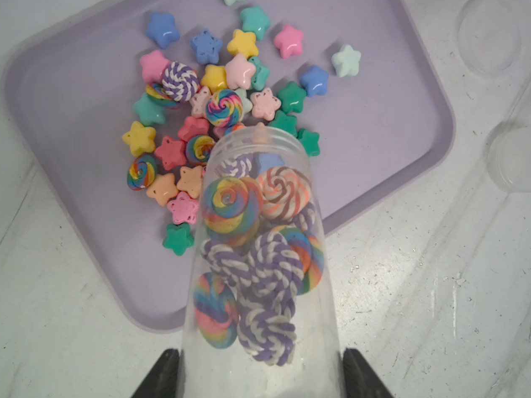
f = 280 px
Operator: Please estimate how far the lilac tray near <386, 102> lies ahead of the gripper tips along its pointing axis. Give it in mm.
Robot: Still 189 millimeters.
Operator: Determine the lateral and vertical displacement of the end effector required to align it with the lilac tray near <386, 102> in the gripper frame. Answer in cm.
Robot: It's 10.9 centimeters to the right and 5.0 centimeters up in the gripper's frame.
